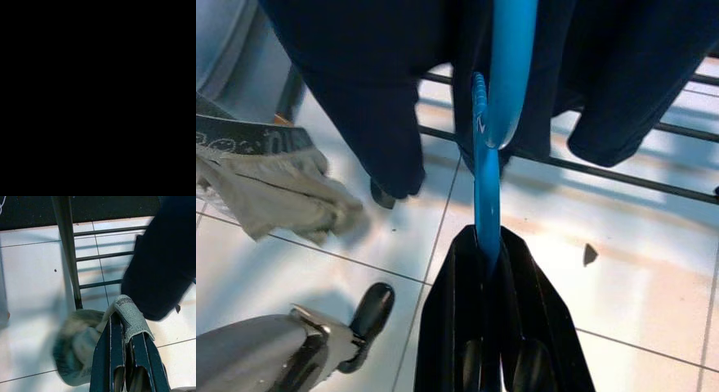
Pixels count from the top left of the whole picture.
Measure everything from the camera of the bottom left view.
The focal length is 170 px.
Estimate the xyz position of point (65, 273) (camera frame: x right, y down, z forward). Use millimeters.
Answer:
(-141, -90, 727)

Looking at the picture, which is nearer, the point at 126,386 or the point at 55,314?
the point at 126,386

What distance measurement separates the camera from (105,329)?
0.279ft

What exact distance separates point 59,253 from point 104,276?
0.743 feet

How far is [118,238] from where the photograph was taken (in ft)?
2.57

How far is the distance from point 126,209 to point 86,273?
40.3 cm

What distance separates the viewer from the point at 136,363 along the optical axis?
0.218 feet

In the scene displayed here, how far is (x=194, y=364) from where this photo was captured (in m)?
0.65

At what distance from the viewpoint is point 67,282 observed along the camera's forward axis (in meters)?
0.72

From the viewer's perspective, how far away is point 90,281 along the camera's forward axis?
2.380 ft

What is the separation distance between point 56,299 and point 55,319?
81 mm

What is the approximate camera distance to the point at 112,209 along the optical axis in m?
0.82

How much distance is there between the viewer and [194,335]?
688mm

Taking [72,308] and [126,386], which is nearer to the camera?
[126,386]

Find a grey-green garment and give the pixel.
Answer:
(76,347)

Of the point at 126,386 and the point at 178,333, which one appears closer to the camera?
the point at 126,386

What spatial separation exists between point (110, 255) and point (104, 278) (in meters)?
0.13

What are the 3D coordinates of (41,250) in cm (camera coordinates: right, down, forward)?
(-25.0, -19.6, 75.1)
